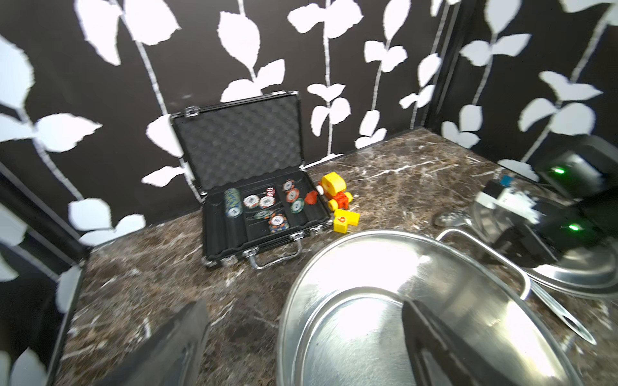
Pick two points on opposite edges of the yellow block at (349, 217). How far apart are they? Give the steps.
Real span ≈ 6.0 cm
Edge pixels: (334, 214), (359, 220)
Span in pixels = √((359 - 334)² + (220 - 214)²) = 26 px
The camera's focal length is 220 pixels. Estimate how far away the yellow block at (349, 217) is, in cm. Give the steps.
Distance from the camera = focal length × real span / span in pixels = 220 × 6.0 / 26 = 50.8 cm
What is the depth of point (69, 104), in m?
0.400
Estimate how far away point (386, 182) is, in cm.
63.5
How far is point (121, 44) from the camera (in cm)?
39.1
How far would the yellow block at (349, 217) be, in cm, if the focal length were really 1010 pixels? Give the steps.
Distance from the camera = focal length × real span / span in pixels = 1010 × 6.0 / 26 = 233.1 cm
